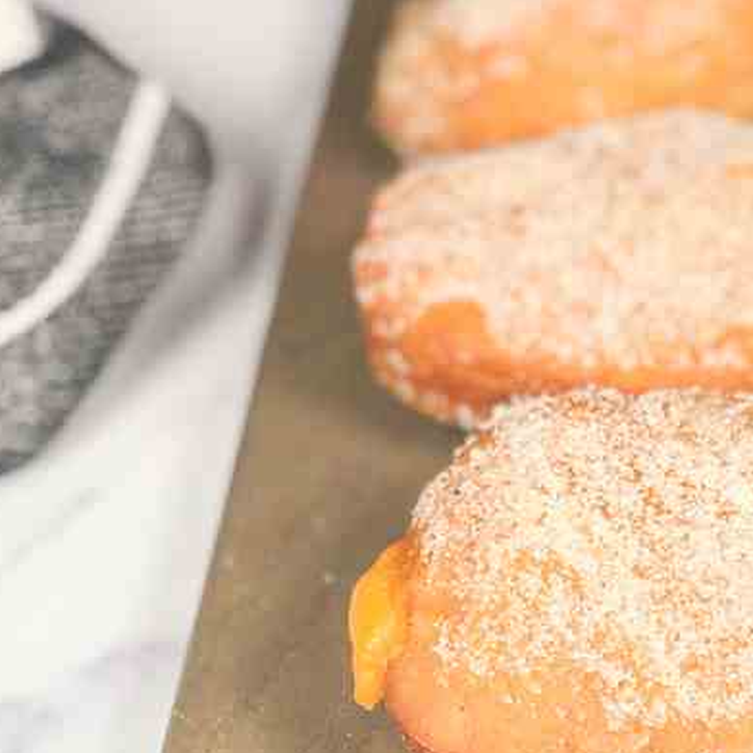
Let me know the length of the orange custard filling @ column 378, row 623. (in inches) Round it. Tell me briefly. Answer: End to end, the orange custard filling @ column 378, row 623 spans about 1in.
